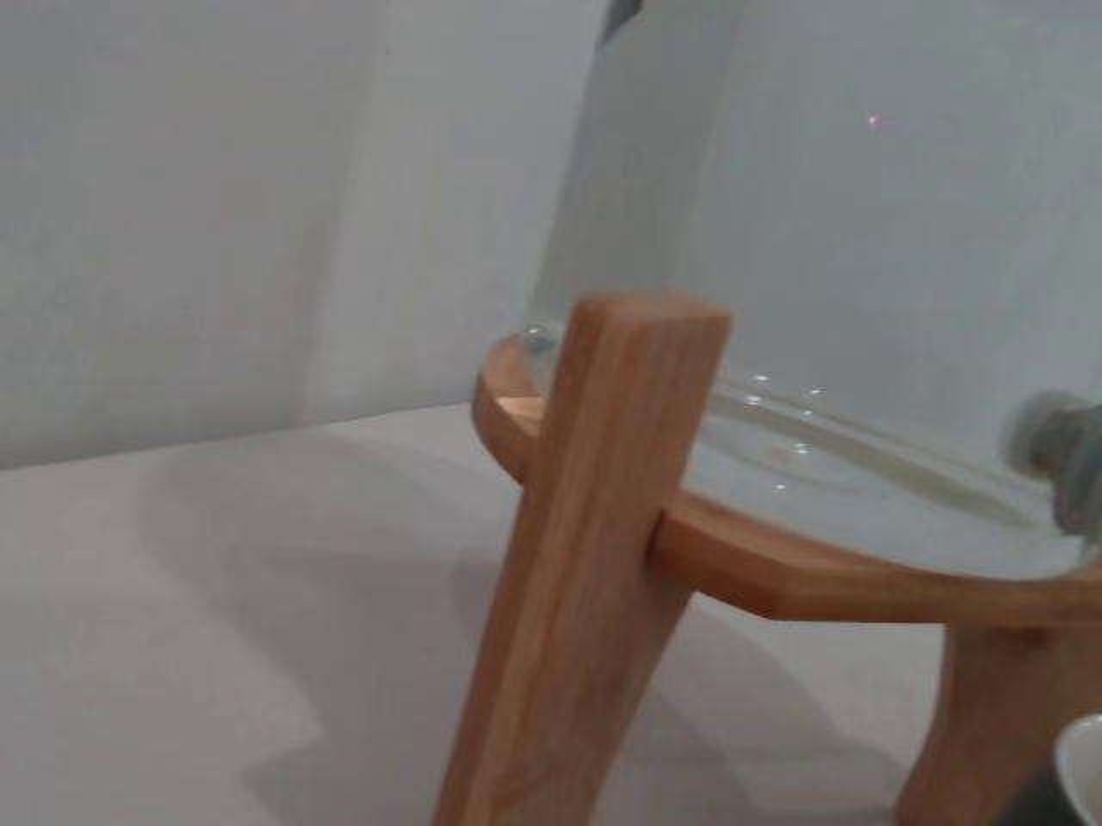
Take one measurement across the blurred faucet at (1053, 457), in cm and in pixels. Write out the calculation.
Physical size ≈ 2.4 cm
Edges: (1053, 393), (1053, 517)
Size in pixels = 517 - 393 = 124 px
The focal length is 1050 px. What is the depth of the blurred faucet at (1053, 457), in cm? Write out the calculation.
Depth = focal length · physical size / size in pixels = 1050 · 2.4 / 124 = 20.3 cm
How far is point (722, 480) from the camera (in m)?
0.21
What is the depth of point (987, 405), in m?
0.22
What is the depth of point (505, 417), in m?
0.23
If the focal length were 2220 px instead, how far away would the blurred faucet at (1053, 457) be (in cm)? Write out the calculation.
Depth = focal length · physical size / size in pixels = 2220 · 2.4 / 124 = 43.0 cm
